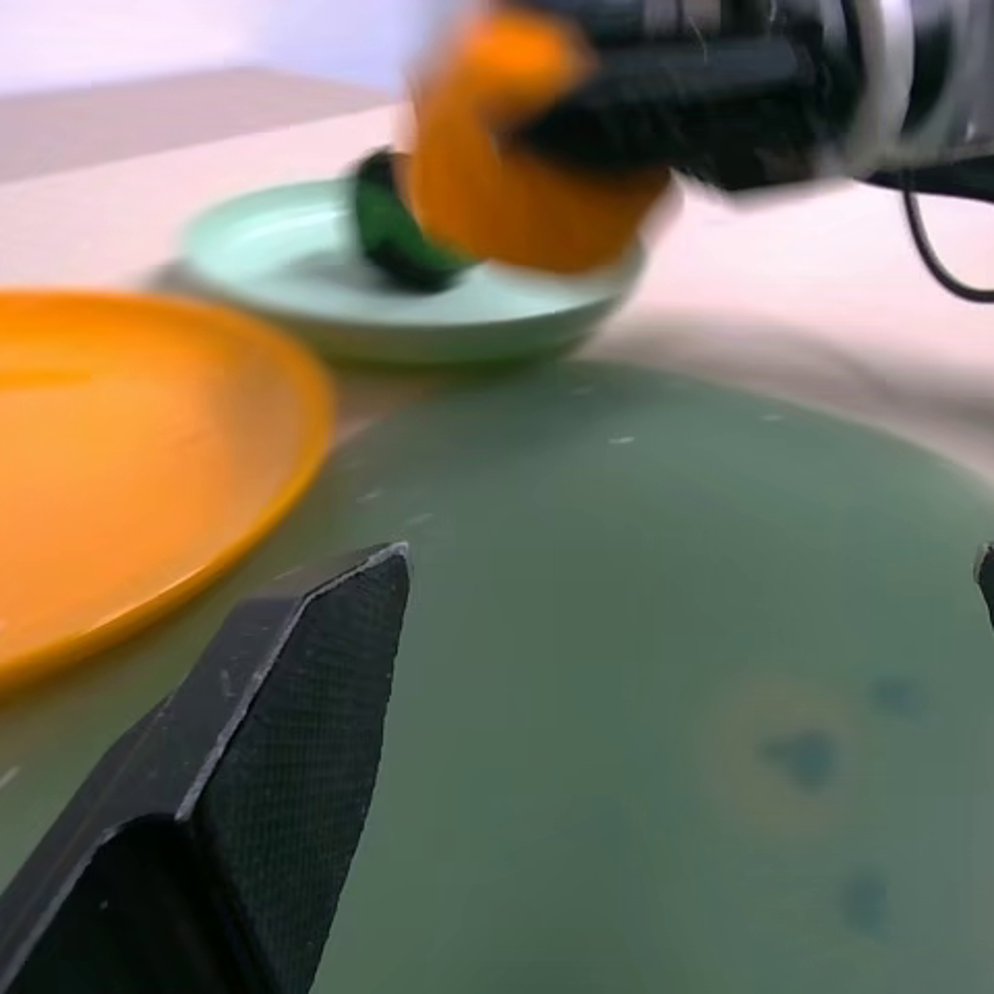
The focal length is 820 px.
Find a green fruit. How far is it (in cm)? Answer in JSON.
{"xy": [394, 243], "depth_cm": 33.2}
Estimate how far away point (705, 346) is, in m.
0.345
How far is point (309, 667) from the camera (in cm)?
7.2
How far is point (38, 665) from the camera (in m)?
0.148
